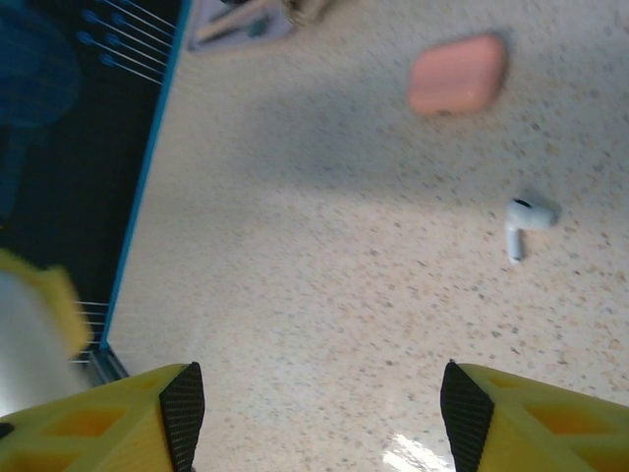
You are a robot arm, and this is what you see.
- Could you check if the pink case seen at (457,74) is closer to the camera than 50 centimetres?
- yes
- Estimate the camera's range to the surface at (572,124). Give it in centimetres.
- 19 centimetres
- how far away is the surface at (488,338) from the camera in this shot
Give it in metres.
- 0.20 metres
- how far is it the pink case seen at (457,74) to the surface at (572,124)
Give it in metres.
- 0.07 metres
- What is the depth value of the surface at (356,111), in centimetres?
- 31 centimetres
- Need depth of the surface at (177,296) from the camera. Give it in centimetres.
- 49 centimetres
